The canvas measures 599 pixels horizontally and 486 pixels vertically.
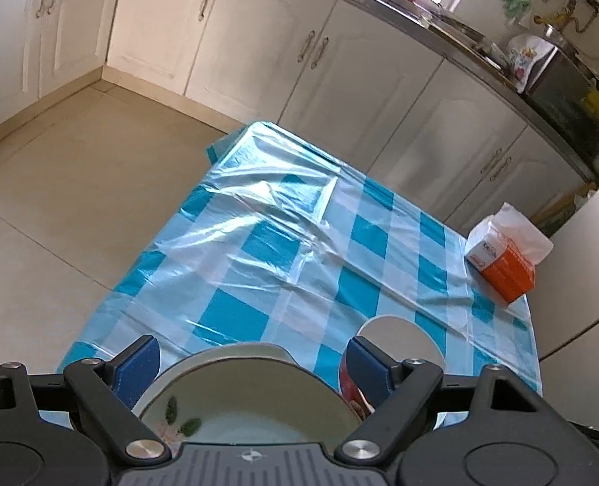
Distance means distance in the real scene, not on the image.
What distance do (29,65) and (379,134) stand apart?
1142mm

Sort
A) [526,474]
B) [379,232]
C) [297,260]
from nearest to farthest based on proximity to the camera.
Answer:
[526,474] < [297,260] < [379,232]

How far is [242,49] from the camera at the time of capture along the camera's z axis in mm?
1072

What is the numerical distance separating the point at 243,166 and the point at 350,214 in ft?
0.454

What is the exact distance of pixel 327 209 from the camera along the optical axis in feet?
1.410

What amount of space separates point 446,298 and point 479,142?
885 mm

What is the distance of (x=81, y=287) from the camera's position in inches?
29.79

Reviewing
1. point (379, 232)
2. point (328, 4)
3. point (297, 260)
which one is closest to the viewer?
point (297, 260)

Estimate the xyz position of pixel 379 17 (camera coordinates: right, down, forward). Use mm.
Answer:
(248, -649, 923)

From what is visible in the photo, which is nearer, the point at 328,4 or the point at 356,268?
the point at 356,268

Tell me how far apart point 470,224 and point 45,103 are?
160.6 centimetres

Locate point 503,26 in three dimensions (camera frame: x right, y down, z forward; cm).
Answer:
(85.0, -87.5, 115.8)

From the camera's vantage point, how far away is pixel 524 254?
18.79 inches

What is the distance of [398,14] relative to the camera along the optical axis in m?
0.903

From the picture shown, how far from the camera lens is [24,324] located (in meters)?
0.638

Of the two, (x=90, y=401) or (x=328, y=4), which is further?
(x=328, y=4)

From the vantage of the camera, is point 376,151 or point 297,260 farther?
point 376,151

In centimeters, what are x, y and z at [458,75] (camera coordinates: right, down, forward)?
(49.1, -50.4, 97.7)

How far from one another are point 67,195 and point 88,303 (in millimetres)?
357

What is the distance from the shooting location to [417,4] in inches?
47.35

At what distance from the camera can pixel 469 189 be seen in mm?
1226

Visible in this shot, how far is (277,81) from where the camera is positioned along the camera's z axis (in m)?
1.131

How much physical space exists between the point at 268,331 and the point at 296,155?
10.25 inches
